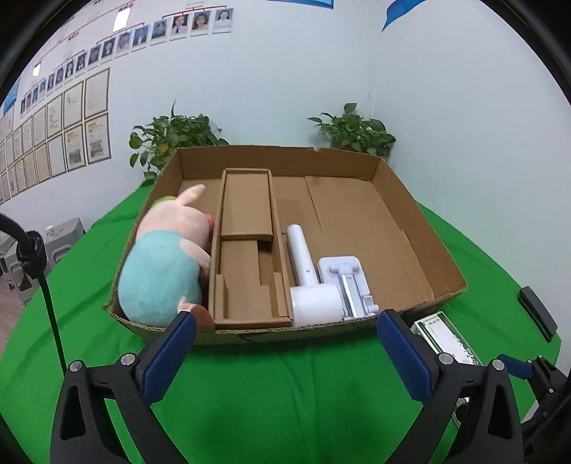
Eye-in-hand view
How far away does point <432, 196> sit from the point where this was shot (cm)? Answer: About 71.5 centimetres
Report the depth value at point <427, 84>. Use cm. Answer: About 57.1 centimetres
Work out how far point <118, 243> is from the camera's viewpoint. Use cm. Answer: About 39.8 centimetres
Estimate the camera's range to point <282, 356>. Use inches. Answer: About 8.9 inches
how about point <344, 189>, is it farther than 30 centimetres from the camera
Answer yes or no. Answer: Yes
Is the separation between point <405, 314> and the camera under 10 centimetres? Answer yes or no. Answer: No
